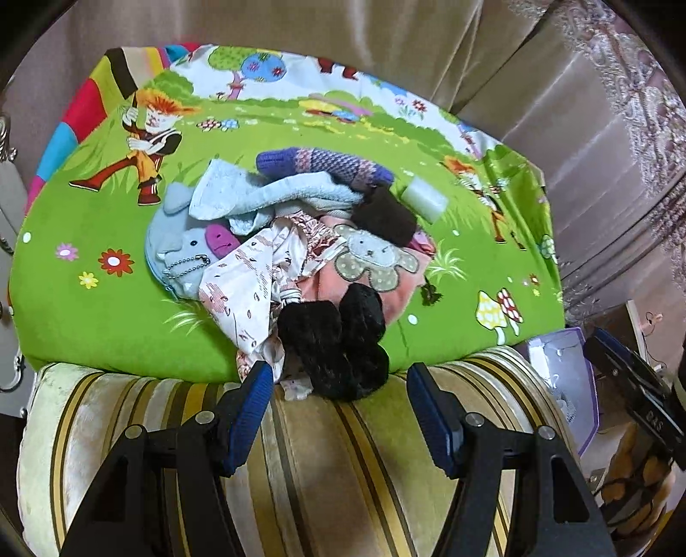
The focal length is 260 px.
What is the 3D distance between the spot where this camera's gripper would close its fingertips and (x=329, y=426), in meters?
0.036

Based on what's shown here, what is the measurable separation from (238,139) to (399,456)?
377mm

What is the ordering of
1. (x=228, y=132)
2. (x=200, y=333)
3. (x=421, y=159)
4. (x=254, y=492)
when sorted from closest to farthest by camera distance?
1. (x=254, y=492)
2. (x=200, y=333)
3. (x=228, y=132)
4. (x=421, y=159)

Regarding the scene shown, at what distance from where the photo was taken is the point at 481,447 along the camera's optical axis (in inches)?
2.33

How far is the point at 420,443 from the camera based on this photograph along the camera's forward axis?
13.0cm

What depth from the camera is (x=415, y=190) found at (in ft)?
1.035

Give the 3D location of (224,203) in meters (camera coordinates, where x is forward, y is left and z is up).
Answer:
(0.187, 0.091, 0.074)

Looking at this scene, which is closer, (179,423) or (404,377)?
(179,423)

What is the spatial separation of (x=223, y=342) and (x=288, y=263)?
75mm

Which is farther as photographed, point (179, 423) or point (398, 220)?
point (398, 220)

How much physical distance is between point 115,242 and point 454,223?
0.422 metres

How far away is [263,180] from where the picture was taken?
23.2 centimetres

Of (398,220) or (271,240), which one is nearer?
(271,240)

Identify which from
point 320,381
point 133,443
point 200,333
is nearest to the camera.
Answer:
point 133,443

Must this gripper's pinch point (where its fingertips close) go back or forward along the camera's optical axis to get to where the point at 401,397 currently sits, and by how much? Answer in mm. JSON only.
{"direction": "forward", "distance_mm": 33}

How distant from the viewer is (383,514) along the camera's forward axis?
9.2cm

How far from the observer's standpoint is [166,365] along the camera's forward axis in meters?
0.156

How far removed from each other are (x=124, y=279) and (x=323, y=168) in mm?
195

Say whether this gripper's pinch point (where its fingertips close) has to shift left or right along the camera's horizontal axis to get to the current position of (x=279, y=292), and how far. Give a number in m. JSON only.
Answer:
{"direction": "left", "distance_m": 0.038}

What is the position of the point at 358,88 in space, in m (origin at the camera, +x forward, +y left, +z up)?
(0.479, -0.047, 0.485)

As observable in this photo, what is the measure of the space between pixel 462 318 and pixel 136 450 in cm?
30.0

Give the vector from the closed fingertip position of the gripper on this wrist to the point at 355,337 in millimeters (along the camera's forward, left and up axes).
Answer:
(22, -10, 11)

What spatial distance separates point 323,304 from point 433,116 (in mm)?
682

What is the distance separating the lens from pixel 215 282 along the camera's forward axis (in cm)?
15.0

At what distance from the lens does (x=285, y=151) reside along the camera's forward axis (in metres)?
0.205

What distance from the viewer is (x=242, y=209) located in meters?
0.189

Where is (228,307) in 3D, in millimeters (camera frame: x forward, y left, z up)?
(145, 64, -7)
